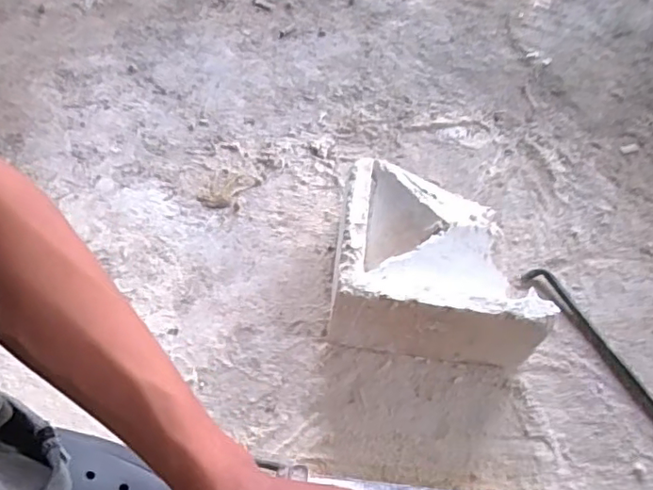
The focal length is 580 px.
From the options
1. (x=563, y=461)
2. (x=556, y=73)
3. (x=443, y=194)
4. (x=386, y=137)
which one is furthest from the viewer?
(x=556, y=73)

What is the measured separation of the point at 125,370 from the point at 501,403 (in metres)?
0.388

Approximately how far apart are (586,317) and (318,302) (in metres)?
0.293

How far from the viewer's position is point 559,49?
2.882 feet

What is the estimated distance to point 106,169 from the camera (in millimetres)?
695

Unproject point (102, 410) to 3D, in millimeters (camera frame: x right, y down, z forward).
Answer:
(-129, 95, 331)

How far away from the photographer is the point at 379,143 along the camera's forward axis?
0.770 metres

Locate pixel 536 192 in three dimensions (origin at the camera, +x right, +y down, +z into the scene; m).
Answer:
(0.266, -0.066, 0.731)

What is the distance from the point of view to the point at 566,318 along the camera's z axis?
622 mm

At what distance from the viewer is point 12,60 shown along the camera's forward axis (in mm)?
788

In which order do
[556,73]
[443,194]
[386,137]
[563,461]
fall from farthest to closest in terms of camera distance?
1. [556,73]
2. [386,137]
3. [443,194]
4. [563,461]

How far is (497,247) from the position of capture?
1.942 feet

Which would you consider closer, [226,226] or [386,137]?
[226,226]

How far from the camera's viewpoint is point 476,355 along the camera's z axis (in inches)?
22.72

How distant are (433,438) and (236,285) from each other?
0.826 feet

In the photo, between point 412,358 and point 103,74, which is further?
point 103,74

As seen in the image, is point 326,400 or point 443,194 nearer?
point 326,400

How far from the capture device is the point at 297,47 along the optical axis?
85.7 cm

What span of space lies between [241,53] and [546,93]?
0.446m

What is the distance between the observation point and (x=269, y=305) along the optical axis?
0.602 m

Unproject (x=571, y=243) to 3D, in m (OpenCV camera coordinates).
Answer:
(0.291, -0.002, 0.685)

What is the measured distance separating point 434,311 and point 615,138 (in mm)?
465

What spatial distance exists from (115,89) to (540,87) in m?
0.602
